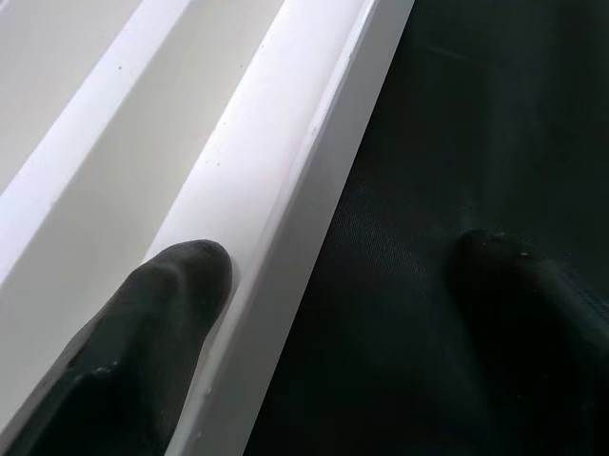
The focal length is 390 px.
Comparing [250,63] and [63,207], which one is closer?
[63,207]

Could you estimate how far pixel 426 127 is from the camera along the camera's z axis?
0.414ft

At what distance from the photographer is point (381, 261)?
0.355 feet

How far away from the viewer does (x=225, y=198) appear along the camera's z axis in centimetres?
12.2

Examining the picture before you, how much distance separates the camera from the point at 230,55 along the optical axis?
0.147m

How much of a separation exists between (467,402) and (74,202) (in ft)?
0.359

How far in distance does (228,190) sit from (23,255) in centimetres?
5.6

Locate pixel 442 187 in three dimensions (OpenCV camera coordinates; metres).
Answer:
(0.040, -0.012, 0.116)

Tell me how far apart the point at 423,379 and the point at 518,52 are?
0.382 feet

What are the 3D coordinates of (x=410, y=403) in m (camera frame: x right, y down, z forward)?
(0.024, 0.041, 0.091)

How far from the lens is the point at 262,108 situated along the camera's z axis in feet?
0.447

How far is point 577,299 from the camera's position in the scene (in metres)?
0.063

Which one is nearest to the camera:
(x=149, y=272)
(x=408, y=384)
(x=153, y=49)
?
(x=149, y=272)

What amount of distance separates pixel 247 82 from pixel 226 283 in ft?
0.279

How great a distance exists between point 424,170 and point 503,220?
0.027 m

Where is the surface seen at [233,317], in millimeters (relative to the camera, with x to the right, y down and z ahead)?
(-15, 18, 78)

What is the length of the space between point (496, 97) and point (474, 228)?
0.055 metres

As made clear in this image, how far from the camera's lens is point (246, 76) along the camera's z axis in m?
0.142

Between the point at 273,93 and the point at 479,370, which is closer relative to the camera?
the point at 479,370

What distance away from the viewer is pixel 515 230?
109mm

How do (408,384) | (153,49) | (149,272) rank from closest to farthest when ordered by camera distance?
(149,272) → (408,384) → (153,49)

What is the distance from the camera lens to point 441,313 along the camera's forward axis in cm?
9.8

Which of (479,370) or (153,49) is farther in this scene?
(153,49)
